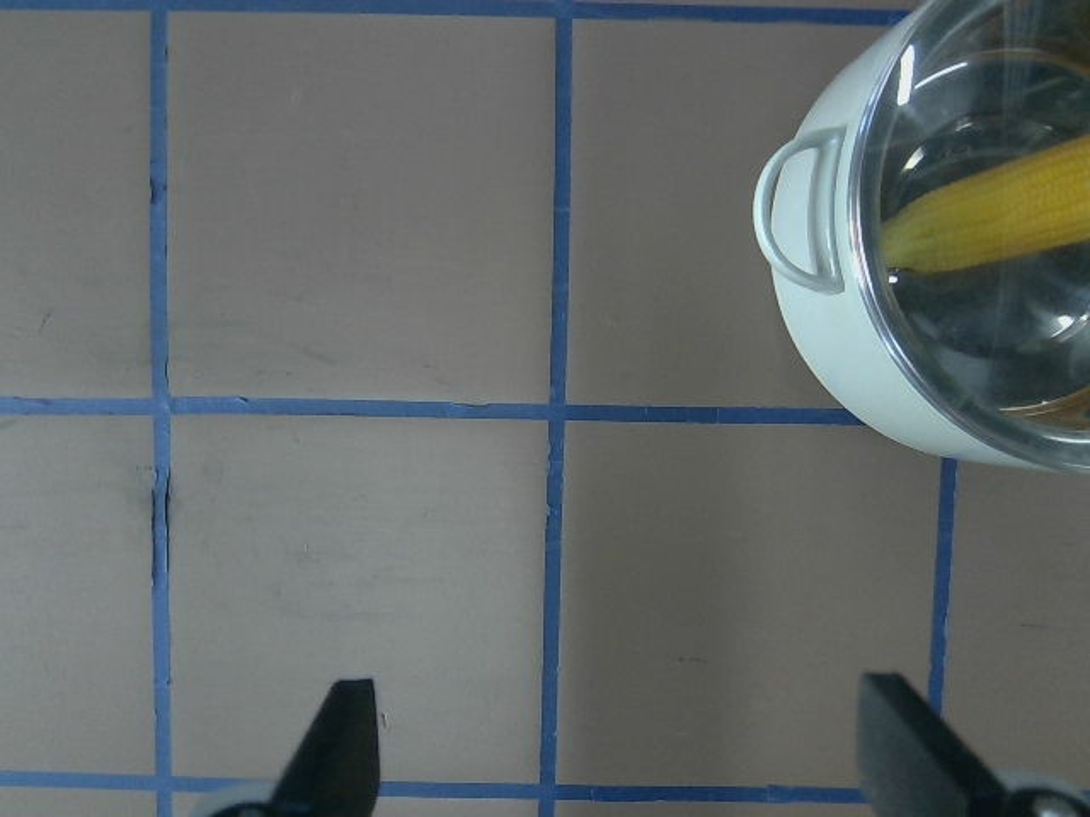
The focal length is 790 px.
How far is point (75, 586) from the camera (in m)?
0.48
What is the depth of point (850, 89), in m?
0.36
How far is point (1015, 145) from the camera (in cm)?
41.4
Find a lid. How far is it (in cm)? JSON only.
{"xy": [971, 165], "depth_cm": 41.4}
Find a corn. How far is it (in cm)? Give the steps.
Pixel: (1019, 208)
Edge pixels: (980, 171), (1001, 259)
Span in the image = √((1001 - 980)² + (259 - 171)²) = 90 px
True span ≈ 4.5 cm
Distance from the camera = focal length × true span / span in the image = 790 × 4.5 / 90 = 39.5 cm
